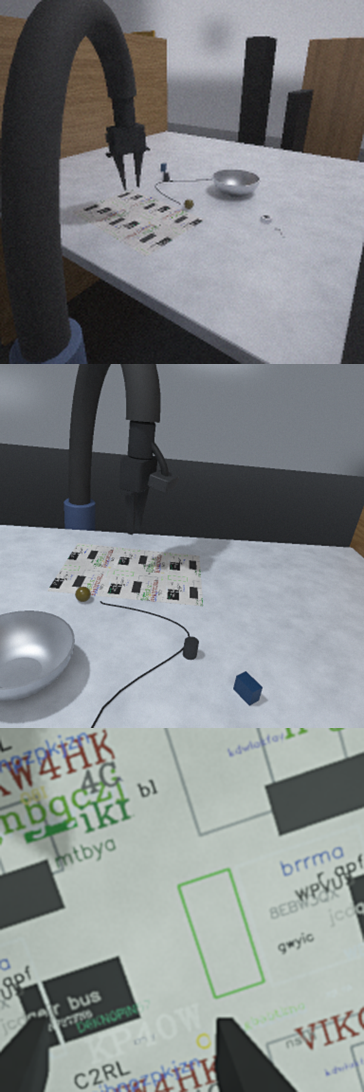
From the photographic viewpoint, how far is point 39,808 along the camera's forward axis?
0.18 meters

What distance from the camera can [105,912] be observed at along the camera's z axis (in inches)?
7.70

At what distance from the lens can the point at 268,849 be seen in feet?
0.65

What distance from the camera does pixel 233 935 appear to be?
202 mm

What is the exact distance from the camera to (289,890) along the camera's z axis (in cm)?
20.1

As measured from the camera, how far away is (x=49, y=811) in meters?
0.19
